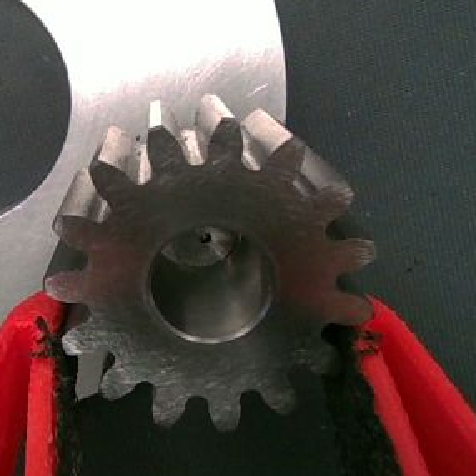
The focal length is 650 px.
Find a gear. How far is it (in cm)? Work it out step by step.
Position in the image: (207, 283)
Edge pixels: (108, 399), (300, 141)
Size in the image = √((300 - 108)² + (399 - 141)²) = 322 px
True size ≈ 4.1 cm
Depth = focal length · true size / size in the image = 650 · 4.1 / 322 = 8.3 cm
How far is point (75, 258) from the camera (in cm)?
8.1
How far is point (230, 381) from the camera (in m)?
0.082
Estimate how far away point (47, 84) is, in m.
0.132
